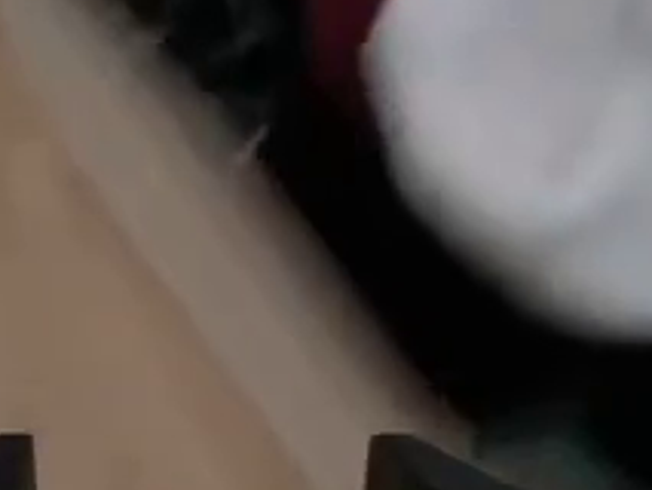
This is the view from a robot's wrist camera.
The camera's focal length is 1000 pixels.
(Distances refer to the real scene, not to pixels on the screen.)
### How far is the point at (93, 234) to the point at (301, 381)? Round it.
Around 10 cm

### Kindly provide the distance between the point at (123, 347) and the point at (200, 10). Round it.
Around 15 cm

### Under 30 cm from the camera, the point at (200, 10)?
No

